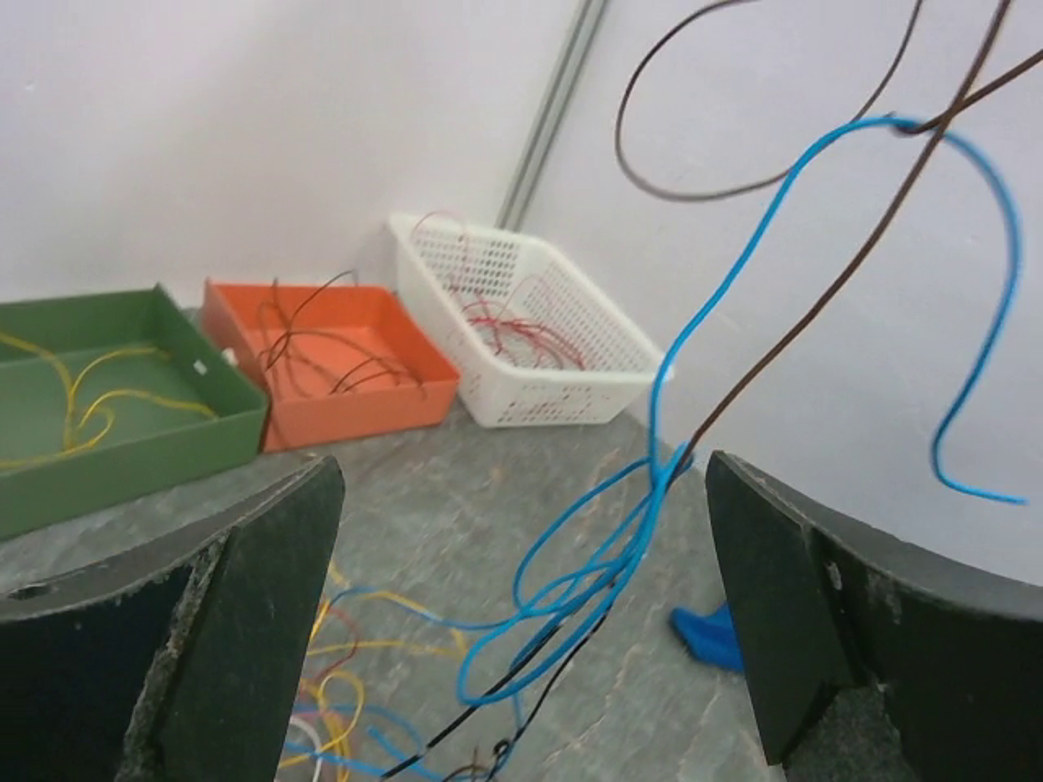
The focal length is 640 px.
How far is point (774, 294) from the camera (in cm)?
74.3
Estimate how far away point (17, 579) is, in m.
0.386
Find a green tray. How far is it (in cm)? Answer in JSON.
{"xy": [154, 448], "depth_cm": 44.3}
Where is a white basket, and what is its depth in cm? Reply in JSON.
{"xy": [447, 256], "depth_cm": 87.3}
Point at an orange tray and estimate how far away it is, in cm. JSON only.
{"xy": [356, 342], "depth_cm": 72.8}
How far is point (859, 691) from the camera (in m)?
0.082
